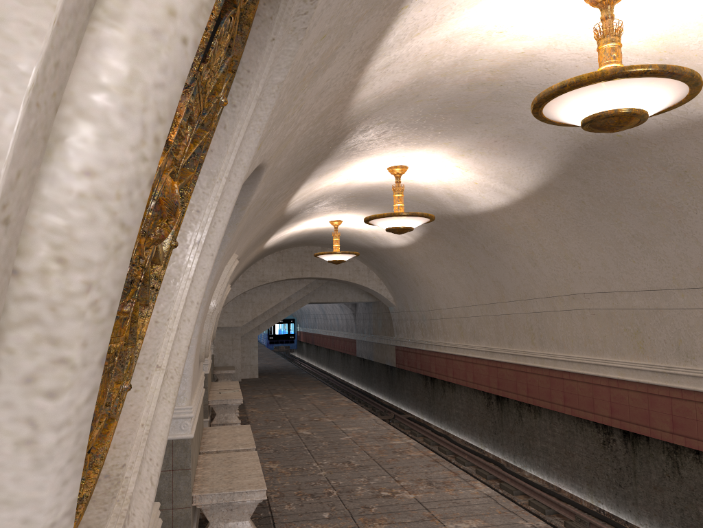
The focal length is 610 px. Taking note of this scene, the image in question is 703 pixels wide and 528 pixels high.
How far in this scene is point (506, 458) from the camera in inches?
470

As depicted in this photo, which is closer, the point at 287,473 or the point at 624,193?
the point at 624,193

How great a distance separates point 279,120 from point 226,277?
3617mm

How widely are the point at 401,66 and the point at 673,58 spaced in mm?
2178

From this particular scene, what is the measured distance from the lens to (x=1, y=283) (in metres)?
0.25

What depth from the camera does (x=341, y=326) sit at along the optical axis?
90.7 feet

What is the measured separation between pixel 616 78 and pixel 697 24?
139 cm

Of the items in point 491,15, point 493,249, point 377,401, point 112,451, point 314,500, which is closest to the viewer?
point 112,451

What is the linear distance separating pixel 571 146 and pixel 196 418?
15.9 ft

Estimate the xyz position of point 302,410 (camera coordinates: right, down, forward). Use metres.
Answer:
(-1.02, 3.03, 12.59)

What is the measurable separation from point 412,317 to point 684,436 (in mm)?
10186

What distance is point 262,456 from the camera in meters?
8.53

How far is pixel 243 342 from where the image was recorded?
1977 cm

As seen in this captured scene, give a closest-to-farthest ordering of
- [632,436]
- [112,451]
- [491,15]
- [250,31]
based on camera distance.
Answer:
[112,451] < [250,31] < [491,15] < [632,436]

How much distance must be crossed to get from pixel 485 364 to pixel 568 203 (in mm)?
5559

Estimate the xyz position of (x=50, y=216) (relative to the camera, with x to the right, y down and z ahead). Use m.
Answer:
(-0.14, -0.02, 0.28)

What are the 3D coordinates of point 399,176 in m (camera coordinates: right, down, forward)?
(0.68, -1.24, 8.62)

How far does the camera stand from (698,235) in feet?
21.0

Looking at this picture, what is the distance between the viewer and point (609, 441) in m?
8.75

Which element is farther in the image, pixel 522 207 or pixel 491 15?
pixel 522 207

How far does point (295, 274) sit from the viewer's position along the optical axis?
1783 centimetres

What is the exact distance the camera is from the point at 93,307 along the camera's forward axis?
0.96ft

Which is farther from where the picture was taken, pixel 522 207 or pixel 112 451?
pixel 522 207
